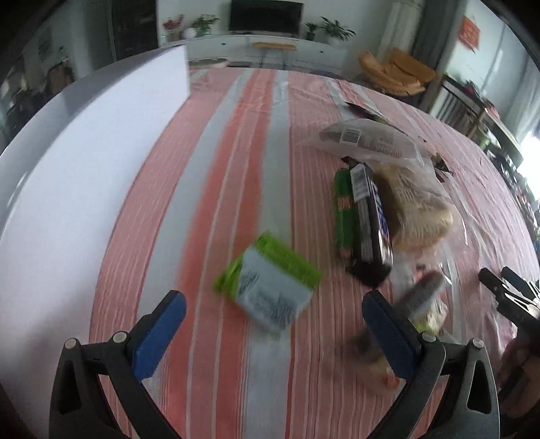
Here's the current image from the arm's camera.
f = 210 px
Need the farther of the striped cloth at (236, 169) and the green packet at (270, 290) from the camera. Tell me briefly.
The farther one is the striped cloth.

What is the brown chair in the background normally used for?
It is normally used for sitting on.

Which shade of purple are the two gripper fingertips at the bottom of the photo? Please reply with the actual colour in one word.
Black

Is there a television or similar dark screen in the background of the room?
Yes, a dark screen is visible at the back of the room.

